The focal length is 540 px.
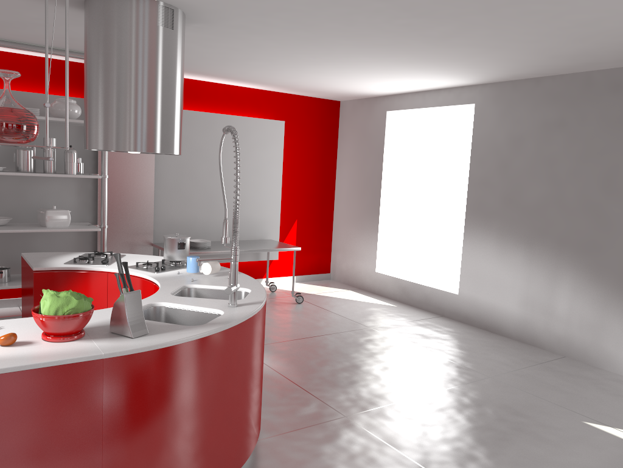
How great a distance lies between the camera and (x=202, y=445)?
2.38m

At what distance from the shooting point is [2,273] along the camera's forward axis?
16.3 ft

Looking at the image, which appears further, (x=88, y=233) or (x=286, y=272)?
(x=286, y=272)

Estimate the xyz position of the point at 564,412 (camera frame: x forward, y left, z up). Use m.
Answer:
(3.80, -1.78, -1.26)

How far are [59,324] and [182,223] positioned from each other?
14.2 ft

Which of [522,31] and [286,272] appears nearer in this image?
[522,31]

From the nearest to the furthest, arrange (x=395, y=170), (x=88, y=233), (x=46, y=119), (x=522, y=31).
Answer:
1. (x=46, y=119)
2. (x=522, y=31)
3. (x=88, y=233)
4. (x=395, y=170)

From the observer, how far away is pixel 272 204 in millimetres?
6980

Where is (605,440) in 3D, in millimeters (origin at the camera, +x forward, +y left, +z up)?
(3422, -1862, -1306)

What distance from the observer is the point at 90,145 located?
3488 mm

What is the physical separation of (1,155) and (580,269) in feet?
18.2

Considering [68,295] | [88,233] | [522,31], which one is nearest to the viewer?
[68,295]

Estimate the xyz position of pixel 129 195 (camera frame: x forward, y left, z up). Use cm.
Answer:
(587, 198, 41)

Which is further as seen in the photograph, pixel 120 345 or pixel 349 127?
pixel 349 127

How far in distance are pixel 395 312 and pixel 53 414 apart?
15.6ft

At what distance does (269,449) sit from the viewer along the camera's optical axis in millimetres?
3089

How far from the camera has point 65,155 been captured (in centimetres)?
507

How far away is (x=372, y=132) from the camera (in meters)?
7.19

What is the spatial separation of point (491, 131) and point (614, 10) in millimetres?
2552

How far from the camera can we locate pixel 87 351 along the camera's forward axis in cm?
201

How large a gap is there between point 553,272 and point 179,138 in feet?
11.9

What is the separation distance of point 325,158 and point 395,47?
3475 mm

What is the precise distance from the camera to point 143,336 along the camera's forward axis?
223 centimetres
